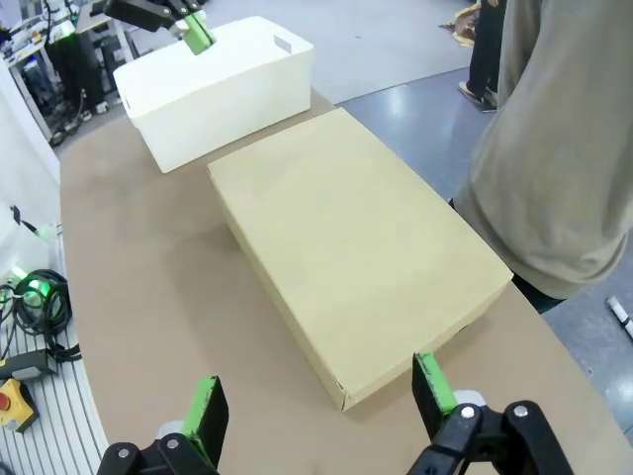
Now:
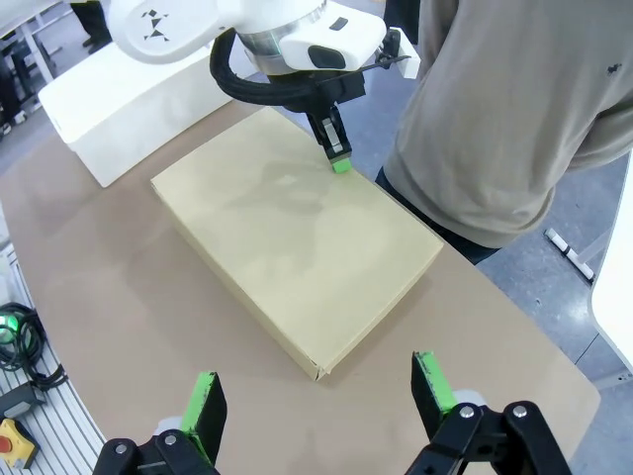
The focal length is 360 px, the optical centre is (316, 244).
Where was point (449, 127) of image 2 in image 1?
[525, 156]
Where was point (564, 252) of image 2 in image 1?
[623, 323]
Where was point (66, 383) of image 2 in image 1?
[83, 360]
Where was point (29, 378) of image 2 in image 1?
[47, 346]
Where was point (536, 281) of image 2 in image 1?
[592, 350]
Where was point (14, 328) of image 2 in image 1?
[44, 293]
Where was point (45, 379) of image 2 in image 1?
[63, 351]
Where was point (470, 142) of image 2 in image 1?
[545, 173]
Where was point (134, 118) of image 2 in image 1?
[203, 107]
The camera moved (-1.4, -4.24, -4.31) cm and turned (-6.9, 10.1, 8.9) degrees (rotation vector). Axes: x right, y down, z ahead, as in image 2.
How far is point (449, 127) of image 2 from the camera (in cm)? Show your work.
Same point in image 1: (525, 156)
Lens distortion: too large to triangulate
Estimated depth: about 54.9 cm
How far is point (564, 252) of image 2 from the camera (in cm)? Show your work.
Same point in image 1: (623, 323)
Lens distortion: too large to triangulate
Estimated depth: about 156.3 cm
